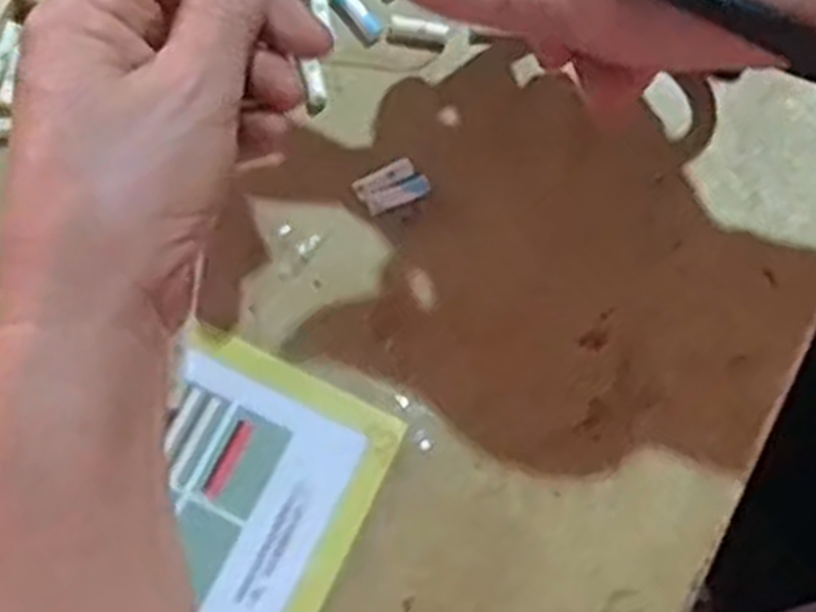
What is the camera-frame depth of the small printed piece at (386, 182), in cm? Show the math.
Edge pixels: (362, 203), (420, 173)
True size parallel to the image plane ≈ 2.2 cm
Size in the image = √((420 - 362)² + (203 - 173)²) = 65 px
Focal length ≈ 1170 px
Depth = focal length × true size / size in the image = 1170 × 2.2 / 65 = 39.6 cm
